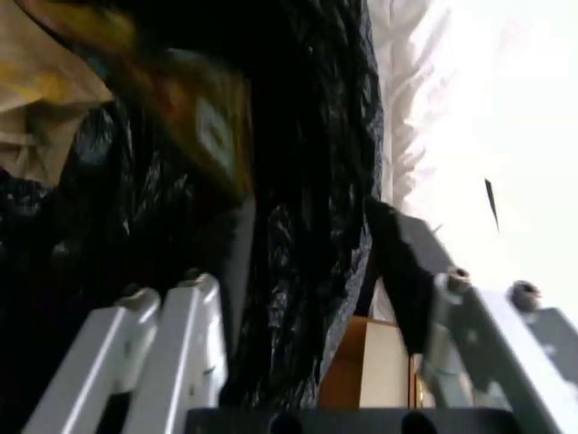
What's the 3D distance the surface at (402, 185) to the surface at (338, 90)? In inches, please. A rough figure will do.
Somewhere around 24 in.
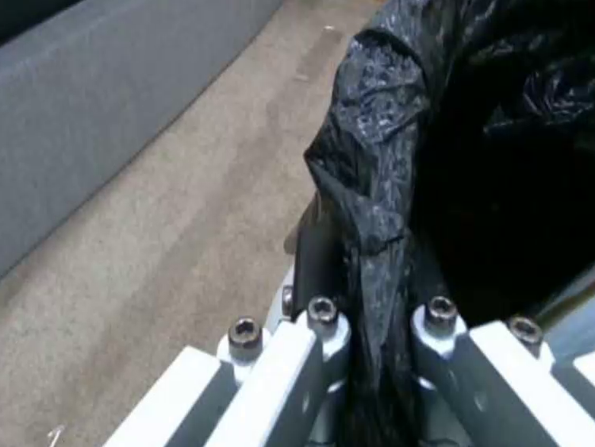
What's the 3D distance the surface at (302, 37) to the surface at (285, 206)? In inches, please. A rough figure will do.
Somewhere around 17 in.
